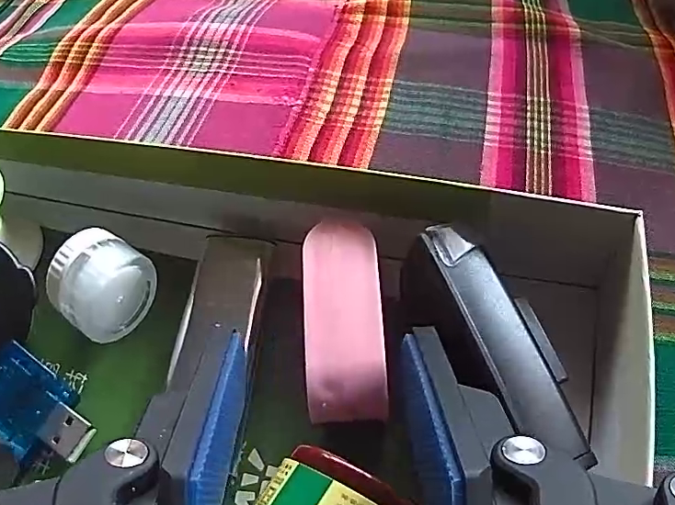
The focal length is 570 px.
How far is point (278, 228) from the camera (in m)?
0.157
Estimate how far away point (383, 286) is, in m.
0.150
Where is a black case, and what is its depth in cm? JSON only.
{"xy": [492, 322], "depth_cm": 11.6}
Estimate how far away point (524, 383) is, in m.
0.107
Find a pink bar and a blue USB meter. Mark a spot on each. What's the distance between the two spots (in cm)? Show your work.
Pink bar: at (345, 331), depth ≈ 12.3 cm
Blue USB meter: at (5, 400), depth ≈ 12.9 cm
Gap in the image plane ≈ 9.3 cm
Depth gap = 12.9 − 12.3 = 0.6 cm
Distance = √(gap in the image plane² + depth gap²) = √(9.3² + 0.6²) = 9.3 cm
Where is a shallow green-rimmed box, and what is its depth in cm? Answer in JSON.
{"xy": [621, 313], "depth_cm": 12.0}
